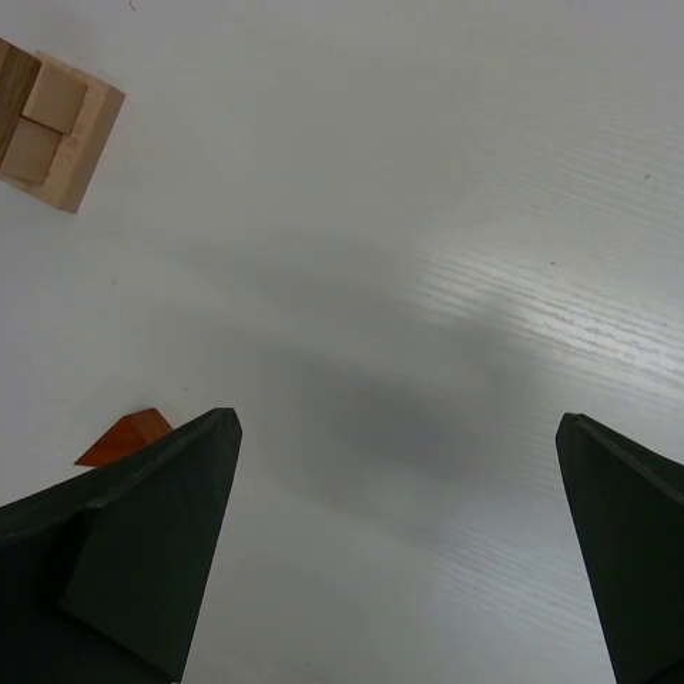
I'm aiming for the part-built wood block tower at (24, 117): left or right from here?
Left, no doubt.
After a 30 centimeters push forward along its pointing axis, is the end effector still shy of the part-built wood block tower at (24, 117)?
No
